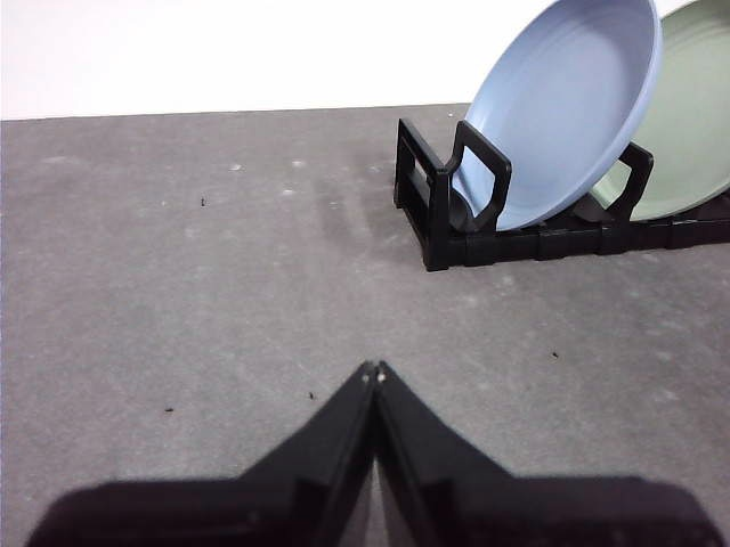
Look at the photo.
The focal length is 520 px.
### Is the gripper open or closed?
The gripper looks closed, with its finger tips meeting.

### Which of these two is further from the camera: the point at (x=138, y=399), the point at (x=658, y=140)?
point at (x=658, y=140)

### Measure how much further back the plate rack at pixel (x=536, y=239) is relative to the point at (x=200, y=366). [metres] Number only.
0.095

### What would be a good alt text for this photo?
A black gripper over a grey surface, with a blue plate and a green plate standing in a black rack.

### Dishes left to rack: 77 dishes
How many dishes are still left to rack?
77 dishes

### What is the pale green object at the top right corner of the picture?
A plate

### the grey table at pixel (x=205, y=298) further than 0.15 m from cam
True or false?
True.

